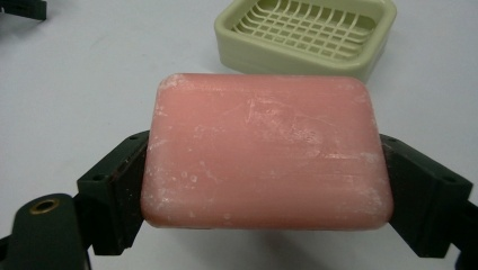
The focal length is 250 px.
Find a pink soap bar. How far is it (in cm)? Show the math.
Position in the image: (266, 160)
Opposite edges: (148, 150), (383, 153)
Size in pixels = sqrt((383 - 148)**2 + (153 - 150)**2) = 235 px
Physical size ~ 7.2 cm
Depth = focal length * physical size / size in pixels = 250 * 7.2 / 235 = 7.7 cm
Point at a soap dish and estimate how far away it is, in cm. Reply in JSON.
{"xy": [283, 36], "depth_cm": 19.6}
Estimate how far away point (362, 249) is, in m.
0.125
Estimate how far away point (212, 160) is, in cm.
7.3
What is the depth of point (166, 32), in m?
0.255
